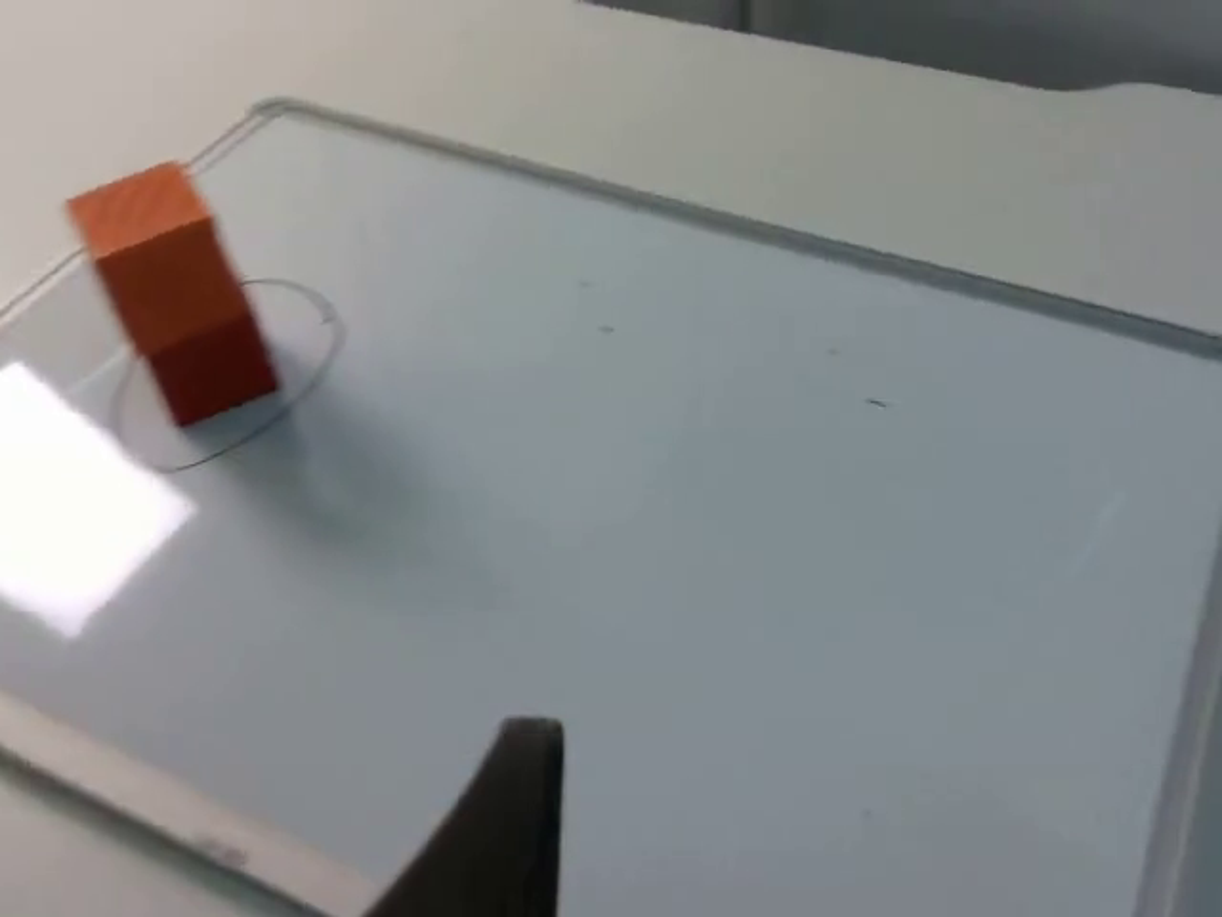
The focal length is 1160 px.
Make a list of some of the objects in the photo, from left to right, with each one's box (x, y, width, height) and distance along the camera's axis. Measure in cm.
1. whiteboard: [0, 113, 1222, 804], 46.0 cm
2. orange cube: [69, 162, 210, 264], 46.5 cm

